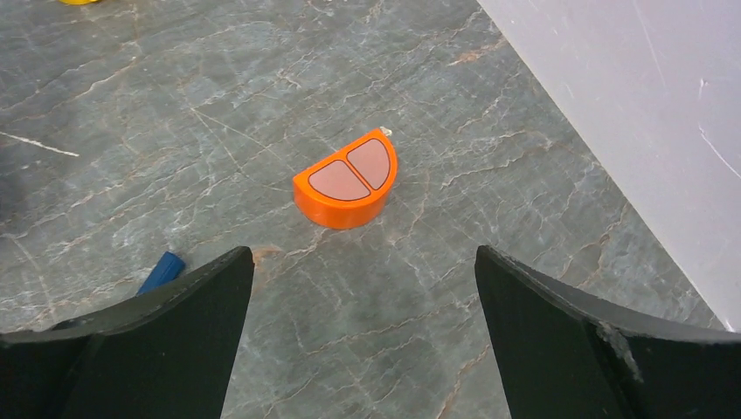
Width across the orange half-round block at <344, 189>, please. Give it in inches.
2.5
